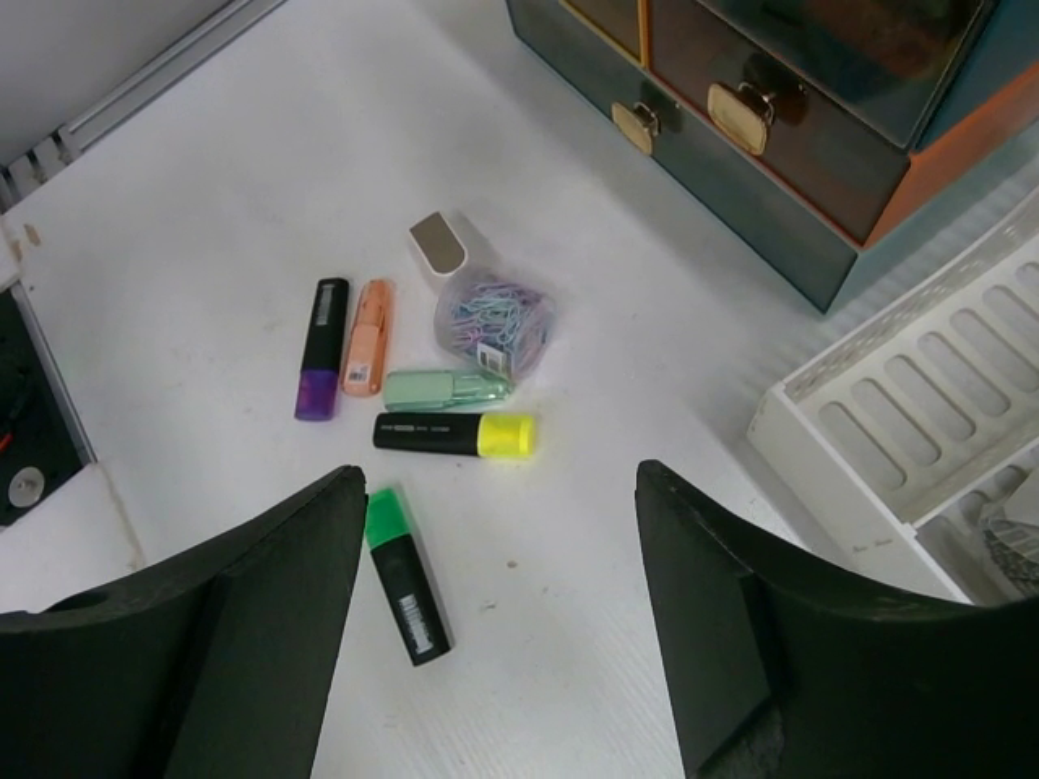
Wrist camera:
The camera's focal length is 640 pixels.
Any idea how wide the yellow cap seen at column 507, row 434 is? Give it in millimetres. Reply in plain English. To grasp the yellow cap seen at column 507, row 434, the gripper must open about 35 mm.
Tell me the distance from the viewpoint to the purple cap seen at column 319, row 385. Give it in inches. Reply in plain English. The depth of the purple cap seen at column 319, row 385 is 16.9 in.
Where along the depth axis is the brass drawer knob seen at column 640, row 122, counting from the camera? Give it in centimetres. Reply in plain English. Measured from the camera, the brass drawer knob seen at column 640, row 122 is 39.2 cm away.
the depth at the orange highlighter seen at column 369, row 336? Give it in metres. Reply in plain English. The range from the camera to the orange highlighter seen at column 369, row 336 is 0.436 m.
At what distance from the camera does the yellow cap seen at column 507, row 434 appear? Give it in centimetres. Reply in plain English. The yellow cap seen at column 507, row 434 appears at a camera distance of 38.9 cm.
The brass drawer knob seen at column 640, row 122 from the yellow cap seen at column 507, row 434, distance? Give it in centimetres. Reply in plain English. The 3D distance between the brass drawer knob seen at column 640, row 122 and the yellow cap seen at column 507, row 434 comes to 20.8 cm.
